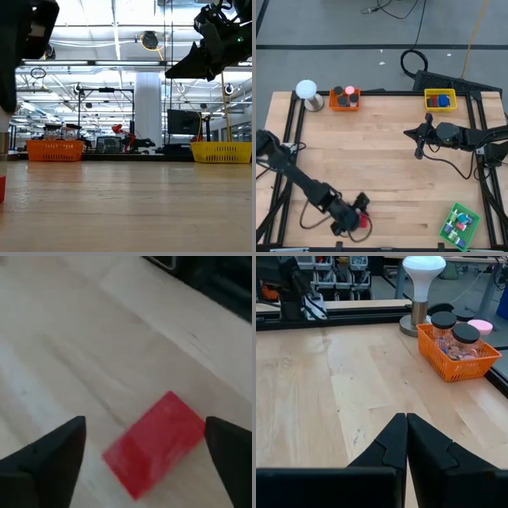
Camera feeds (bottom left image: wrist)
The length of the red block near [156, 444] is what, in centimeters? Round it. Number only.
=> 6
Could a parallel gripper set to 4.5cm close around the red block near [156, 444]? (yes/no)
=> yes
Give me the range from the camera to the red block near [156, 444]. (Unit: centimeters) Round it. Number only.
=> 14
